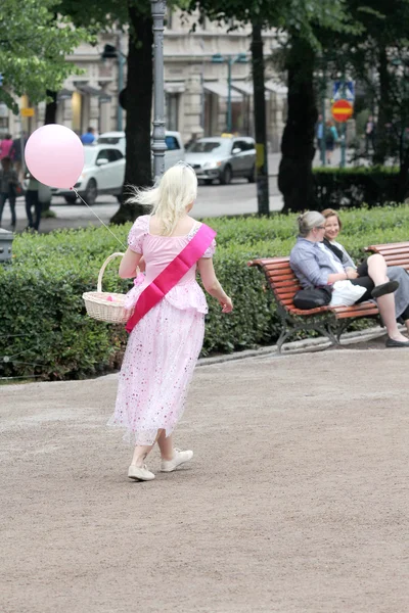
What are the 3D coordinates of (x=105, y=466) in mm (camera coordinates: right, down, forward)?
(-514, 834, 7715)

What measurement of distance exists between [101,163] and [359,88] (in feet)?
36.5

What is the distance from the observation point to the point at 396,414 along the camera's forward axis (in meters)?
8.80

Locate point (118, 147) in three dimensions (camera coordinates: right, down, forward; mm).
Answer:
(-2402, -4420, 41156)

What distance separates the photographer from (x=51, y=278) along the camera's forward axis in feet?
35.7

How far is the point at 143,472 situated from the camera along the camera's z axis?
24.0 ft

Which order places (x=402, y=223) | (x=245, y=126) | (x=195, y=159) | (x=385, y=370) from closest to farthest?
(x=385, y=370), (x=402, y=223), (x=195, y=159), (x=245, y=126)

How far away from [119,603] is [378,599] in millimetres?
890

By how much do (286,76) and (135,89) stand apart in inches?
223

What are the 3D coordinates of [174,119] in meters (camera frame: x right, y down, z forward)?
(-1.43, -8.89, 70.12)

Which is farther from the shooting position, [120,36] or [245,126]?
[245,126]

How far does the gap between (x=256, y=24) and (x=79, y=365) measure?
15.0 meters

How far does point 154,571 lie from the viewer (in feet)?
18.0

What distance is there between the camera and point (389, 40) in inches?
1077

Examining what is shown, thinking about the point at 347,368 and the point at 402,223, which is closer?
the point at 347,368

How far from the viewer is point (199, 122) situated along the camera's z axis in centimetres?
7050

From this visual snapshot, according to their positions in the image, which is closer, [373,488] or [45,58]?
[373,488]

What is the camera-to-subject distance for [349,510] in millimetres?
6367

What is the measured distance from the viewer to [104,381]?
34.8 ft

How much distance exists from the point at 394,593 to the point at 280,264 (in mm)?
7394

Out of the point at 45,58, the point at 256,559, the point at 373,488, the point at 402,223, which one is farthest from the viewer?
the point at 45,58

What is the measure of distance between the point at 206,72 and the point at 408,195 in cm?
4191

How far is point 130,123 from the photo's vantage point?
25094 mm
